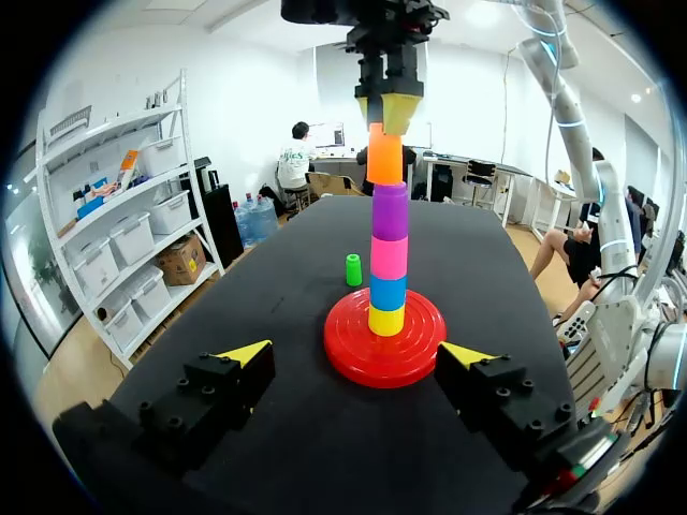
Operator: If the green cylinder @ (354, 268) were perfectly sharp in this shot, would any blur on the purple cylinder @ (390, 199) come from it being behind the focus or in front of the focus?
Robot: In front of the focus
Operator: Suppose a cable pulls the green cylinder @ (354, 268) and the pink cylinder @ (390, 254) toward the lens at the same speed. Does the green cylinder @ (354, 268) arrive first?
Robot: No
